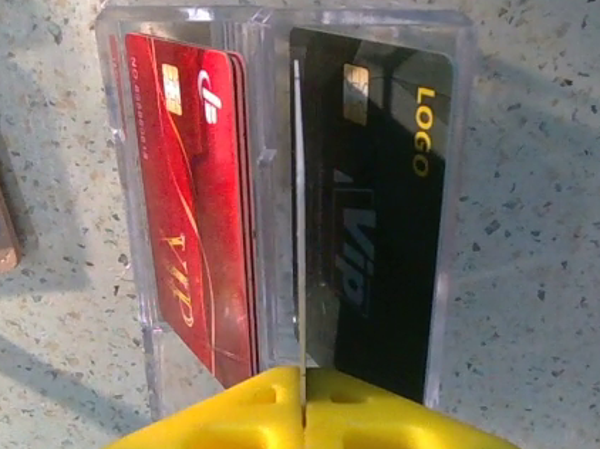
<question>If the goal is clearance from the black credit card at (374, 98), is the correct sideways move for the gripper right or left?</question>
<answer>left</answer>
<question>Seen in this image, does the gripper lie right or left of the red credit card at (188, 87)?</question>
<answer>right</answer>
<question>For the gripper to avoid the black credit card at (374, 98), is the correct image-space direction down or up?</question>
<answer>down</answer>
